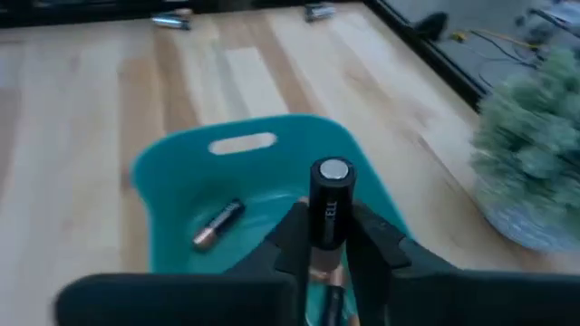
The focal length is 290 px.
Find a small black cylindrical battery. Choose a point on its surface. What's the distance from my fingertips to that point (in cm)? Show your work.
Where the fingertips would meet: at (323, 214), depth ≈ 10.9 cm
Small black cylindrical battery: at (333, 173), depth ≈ 8.9 cm
Ahead = object depth - fingertip depth = 8.9 - 10.9 = -2.0 cm
Right of the fingertips ≈ 0.1 cm
Down from the fingertips ≈ -1.6 cm
Total distance = √(ahead² + right² + down²) = √((-2.0)² + 0.1² + (-1.6)²) = 2.6 cm
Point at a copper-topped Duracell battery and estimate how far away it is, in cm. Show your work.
Position in the image: (206, 236)
Opposite edges: (195, 247), (241, 202)
Apparent size = √((241 - 195)² + (247 - 202)²) = 64 px
True size ≈ 4.8 cm
Depth = focal length · true size / apparent size = 290 · 4.8 / 64 = 21.8 cm
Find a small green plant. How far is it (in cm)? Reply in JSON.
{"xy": [526, 139], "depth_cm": 19.7}
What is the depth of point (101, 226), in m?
0.23
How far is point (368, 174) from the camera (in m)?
0.19
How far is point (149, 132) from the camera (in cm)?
29.5
